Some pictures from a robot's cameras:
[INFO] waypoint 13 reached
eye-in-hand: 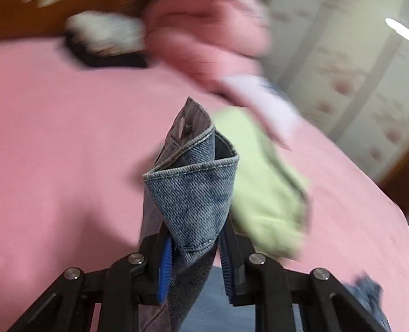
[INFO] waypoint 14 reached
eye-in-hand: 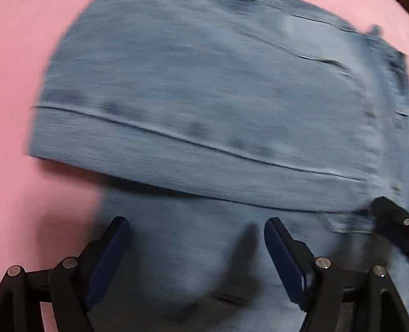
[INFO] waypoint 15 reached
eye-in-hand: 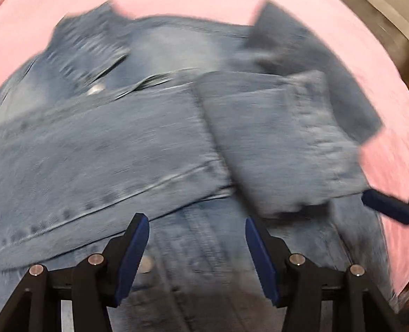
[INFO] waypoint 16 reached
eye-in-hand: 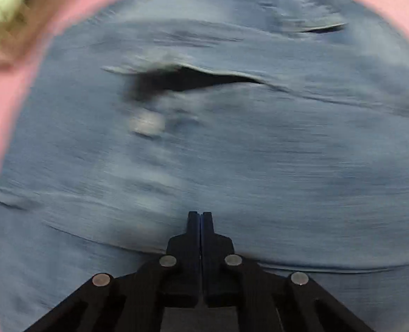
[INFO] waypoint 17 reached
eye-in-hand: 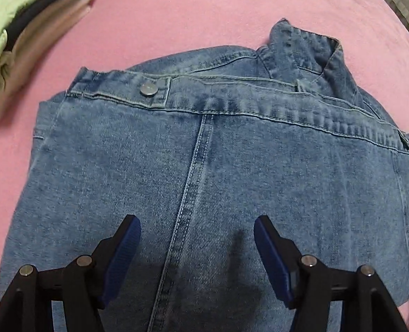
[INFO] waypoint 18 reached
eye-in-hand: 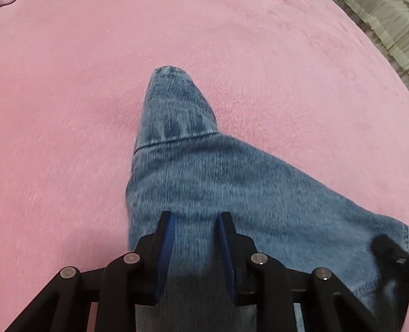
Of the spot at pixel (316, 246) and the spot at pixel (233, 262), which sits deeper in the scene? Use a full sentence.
Of the spot at pixel (316, 246) and the spot at pixel (233, 262), the more remote from the camera is the spot at pixel (316, 246).

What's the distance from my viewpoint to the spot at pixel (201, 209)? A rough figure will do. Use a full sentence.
The z-distance from the camera to the spot at pixel (201, 209) is 13 centimeters.

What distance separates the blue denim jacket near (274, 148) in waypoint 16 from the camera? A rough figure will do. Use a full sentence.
Looking through the camera, the blue denim jacket near (274, 148) in waypoint 16 is about 14 centimeters away.

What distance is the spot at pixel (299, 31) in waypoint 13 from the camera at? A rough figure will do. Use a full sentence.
The scene depth at the spot at pixel (299, 31) in waypoint 13 is 188 centimeters.

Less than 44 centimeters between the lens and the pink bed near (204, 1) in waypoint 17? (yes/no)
Yes.

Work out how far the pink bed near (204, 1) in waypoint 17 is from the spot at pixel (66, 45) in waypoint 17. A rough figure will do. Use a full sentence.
The distance of the pink bed near (204, 1) in waypoint 17 from the spot at pixel (66, 45) in waypoint 17 is about 25 centimeters.

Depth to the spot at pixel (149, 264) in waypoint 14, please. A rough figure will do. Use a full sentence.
The camera sees the spot at pixel (149, 264) in waypoint 14 at a depth of 13 centimeters.

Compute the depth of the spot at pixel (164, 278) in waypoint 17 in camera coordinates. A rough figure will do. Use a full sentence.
In camera coordinates, the spot at pixel (164, 278) in waypoint 17 has a depth of 16 centimeters.

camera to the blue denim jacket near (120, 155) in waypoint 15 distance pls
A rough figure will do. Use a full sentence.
By my estimate, the blue denim jacket near (120, 155) in waypoint 15 is 21 centimeters from the camera.

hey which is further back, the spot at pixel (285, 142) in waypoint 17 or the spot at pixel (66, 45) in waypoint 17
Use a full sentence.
Of the two, the spot at pixel (285, 142) in waypoint 17 and the spot at pixel (66, 45) in waypoint 17, the farther is the spot at pixel (66, 45) in waypoint 17.

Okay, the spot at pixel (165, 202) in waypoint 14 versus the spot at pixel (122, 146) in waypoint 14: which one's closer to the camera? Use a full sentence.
Checking the spot at pixel (165, 202) in waypoint 14 against the spot at pixel (122, 146) in waypoint 14, the one with less depth is the spot at pixel (122, 146) in waypoint 14.

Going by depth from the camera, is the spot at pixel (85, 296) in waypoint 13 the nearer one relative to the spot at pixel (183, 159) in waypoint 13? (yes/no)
Yes.

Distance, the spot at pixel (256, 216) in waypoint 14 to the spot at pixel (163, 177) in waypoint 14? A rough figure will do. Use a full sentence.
distance from the spot at pixel (256, 216) in waypoint 14 to the spot at pixel (163, 177) in waypoint 14 is roughly 7 centimeters

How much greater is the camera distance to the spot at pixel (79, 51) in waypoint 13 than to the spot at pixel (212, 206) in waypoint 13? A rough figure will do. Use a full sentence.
The additional distance from the camera to the spot at pixel (79, 51) in waypoint 13, beyond the spot at pixel (212, 206) in waypoint 13, is 58 centimeters.

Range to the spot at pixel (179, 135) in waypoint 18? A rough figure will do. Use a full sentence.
Looking through the camera, the spot at pixel (179, 135) in waypoint 18 is about 15 centimeters away.

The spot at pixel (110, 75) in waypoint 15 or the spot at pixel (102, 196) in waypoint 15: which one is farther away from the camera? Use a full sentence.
Between the spot at pixel (110, 75) in waypoint 15 and the spot at pixel (102, 196) in waypoint 15, the object deeper in the scene is the spot at pixel (110, 75) in waypoint 15.

